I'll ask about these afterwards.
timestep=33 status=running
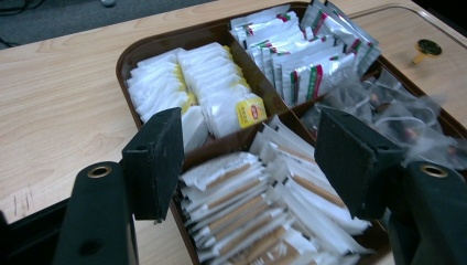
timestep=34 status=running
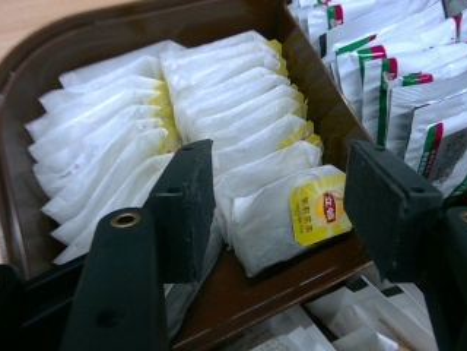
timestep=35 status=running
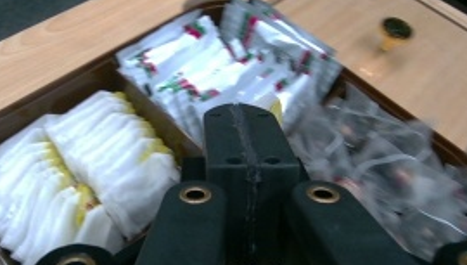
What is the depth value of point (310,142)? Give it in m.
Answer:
Around 0.250 m.
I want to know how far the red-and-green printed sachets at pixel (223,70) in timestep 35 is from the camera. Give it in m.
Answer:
Around 0.275 m.
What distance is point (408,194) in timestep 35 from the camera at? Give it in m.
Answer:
Around 0.234 m.
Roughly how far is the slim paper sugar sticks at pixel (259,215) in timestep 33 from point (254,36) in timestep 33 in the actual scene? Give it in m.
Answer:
Around 0.186 m.
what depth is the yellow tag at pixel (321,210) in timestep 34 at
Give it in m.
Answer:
Around 0.137 m.
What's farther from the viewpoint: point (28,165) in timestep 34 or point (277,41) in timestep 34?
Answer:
Point (277,41) in timestep 34.
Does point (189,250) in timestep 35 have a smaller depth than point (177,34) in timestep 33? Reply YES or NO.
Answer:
YES.
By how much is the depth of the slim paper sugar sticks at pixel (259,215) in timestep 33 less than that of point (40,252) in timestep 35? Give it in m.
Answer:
0.031 m.
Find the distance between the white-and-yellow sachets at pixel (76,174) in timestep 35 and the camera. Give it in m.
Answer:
Around 0.233 m.
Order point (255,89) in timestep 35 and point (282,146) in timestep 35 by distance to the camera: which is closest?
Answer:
Point (282,146) in timestep 35.
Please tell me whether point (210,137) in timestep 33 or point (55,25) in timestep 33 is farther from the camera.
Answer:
Point (55,25) in timestep 33.
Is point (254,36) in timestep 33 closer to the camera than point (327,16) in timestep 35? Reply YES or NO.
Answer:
YES.
